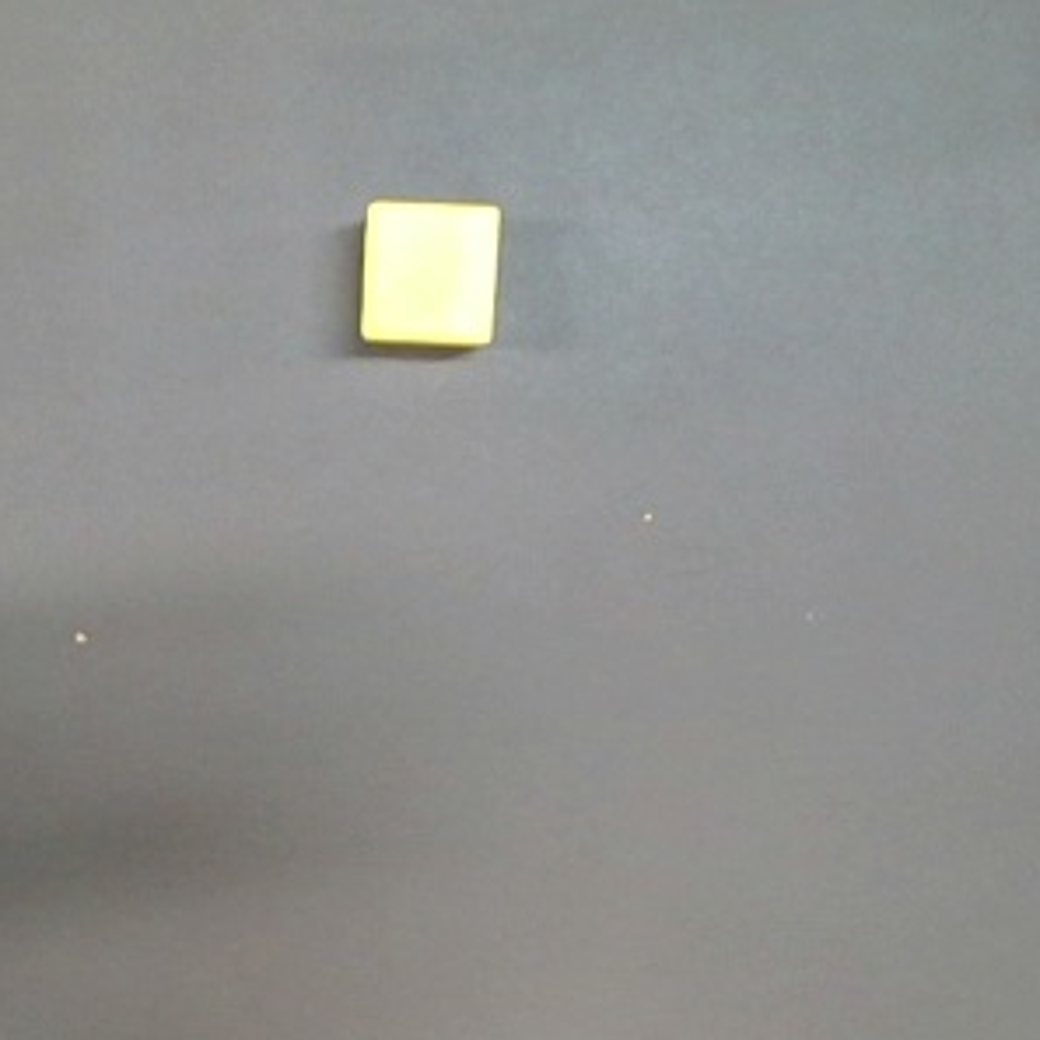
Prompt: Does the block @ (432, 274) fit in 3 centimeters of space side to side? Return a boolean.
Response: false

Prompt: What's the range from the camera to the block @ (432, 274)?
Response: The depth is 50.7 centimeters.

